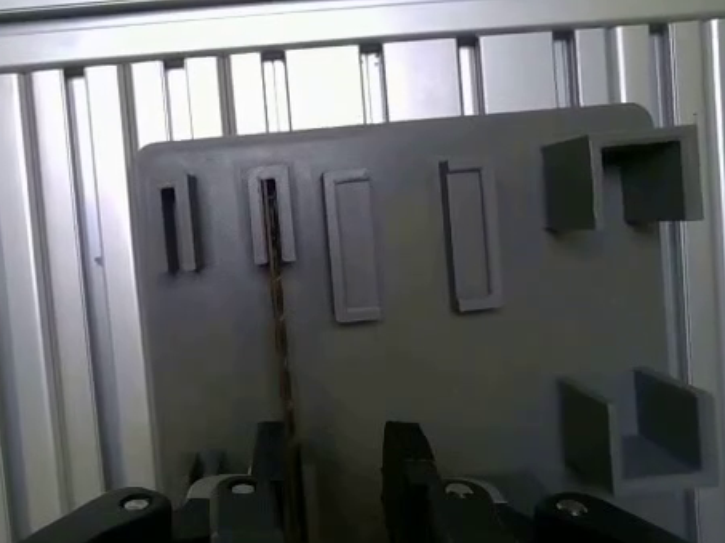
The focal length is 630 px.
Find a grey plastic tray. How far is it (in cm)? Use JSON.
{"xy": [440, 311], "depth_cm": 25.0}
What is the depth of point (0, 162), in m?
0.25
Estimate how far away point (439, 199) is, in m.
0.25
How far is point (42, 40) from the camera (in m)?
0.25
